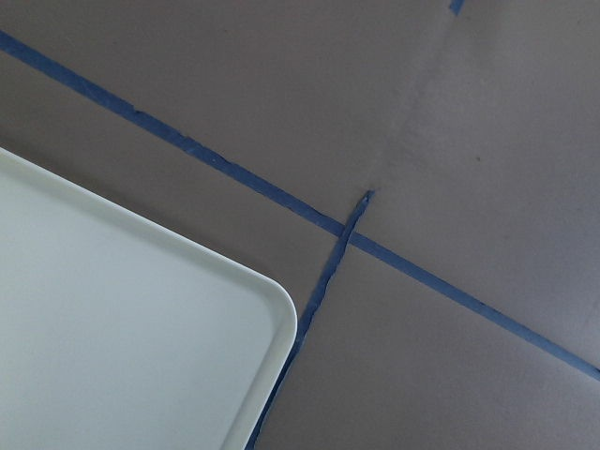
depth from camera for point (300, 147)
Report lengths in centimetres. approx. 31.0 cm
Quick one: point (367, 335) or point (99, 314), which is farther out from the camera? point (367, 335)
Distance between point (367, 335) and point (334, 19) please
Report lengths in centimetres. approx. 23.5 cm
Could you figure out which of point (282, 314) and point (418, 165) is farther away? point (418, 165)
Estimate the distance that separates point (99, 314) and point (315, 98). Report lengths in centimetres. approx. 20.3 cm
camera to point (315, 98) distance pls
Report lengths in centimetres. approx. 31.4 cm
